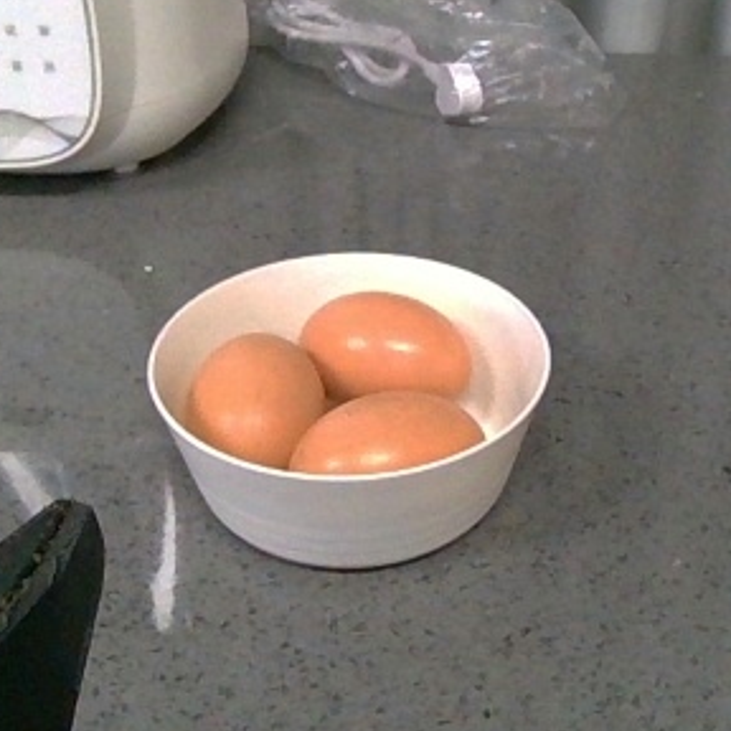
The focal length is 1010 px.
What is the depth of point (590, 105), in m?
0.604
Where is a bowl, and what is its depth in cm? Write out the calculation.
Position in the image: (394, 516)
Edge pixels: (158, 409), (534, 409)
Span in the image = 534 - 158 = 376 px
Real span ≈ 10.9 cm
Distance from the camera = focal length · real span / span in the image = 1010 · 10.9 / 376 = 29.3 cm
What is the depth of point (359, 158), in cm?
54.9
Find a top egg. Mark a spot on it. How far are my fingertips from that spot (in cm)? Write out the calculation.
Where the fingertips would meet: at (489, 529), depth ≈ 10.0 cm
Top egg: at (371, 341), depth ≈ 32.1 cm
Forward = object depth - fingertip depth = 32.1 - 10.0 = 22.1 cm
Right of the fingertips ≈ -2.0 cm
Down from the fingertips ≈ -1.0 cm
Straight-line distance = √(forward² + right² + down²) = √(22.1² + (-2.0)² + (-1.0)²) = 22.2 cm
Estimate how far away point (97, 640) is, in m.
0.266
